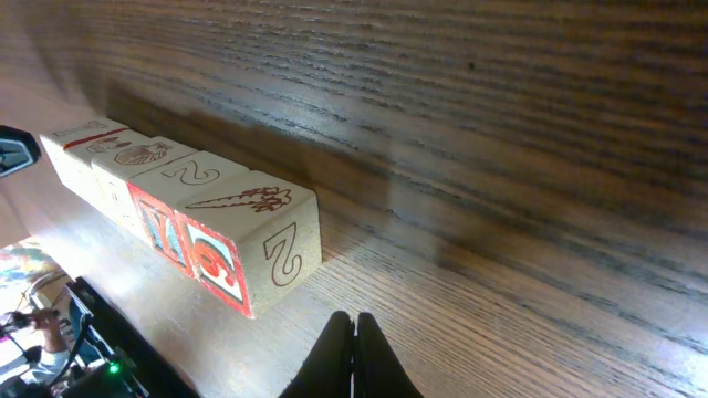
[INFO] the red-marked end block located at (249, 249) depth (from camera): 3.6 inches
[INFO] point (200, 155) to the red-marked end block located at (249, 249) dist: 2.4 inches
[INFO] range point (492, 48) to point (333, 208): 2.4 inches
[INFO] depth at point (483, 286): 3.4 inches
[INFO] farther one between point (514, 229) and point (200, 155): Point (200, 155)
